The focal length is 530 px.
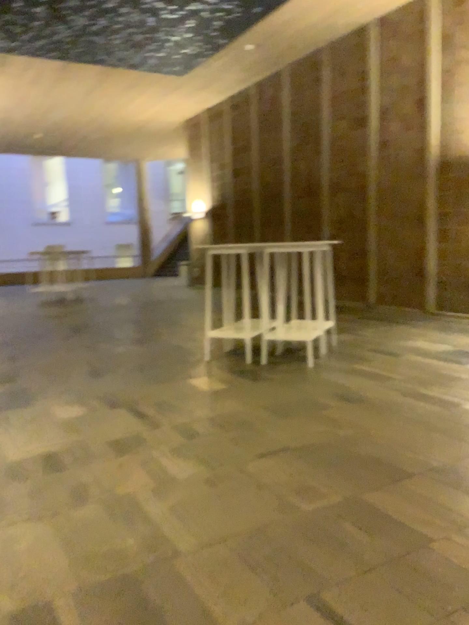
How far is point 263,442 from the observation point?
10.2ft

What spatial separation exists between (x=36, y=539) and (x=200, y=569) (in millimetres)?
714

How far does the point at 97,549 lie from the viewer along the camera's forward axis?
6.71ft

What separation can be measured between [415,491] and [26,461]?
2.06 meters

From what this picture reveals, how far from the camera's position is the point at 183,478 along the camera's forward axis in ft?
8.72

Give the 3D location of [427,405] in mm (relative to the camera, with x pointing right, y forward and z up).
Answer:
(1366, 3699, -702)

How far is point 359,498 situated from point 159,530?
2.99 feet

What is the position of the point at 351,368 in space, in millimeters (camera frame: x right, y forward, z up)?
(1079, 4793, -575)

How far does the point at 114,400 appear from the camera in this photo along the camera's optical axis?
13.1 ft

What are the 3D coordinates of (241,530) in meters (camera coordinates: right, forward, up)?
(0.03, 2.16, -0.92)

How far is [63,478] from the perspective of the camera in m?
2.70

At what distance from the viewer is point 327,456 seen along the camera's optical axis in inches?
113

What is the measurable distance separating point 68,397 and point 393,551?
2808mm

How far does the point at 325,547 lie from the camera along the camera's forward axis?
79.6 inches

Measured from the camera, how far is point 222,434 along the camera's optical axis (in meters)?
3.25

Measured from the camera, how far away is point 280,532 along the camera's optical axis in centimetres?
213
